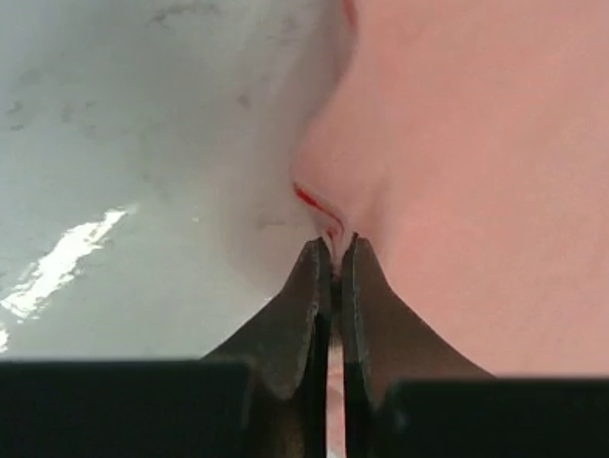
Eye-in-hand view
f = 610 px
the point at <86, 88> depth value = 15.2 cm.
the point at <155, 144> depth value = 16.5 cm.
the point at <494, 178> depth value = 22.6 cm.
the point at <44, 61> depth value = 14.6 cm.
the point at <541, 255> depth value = 25.6 cm.
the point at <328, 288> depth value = 11.1 cm.
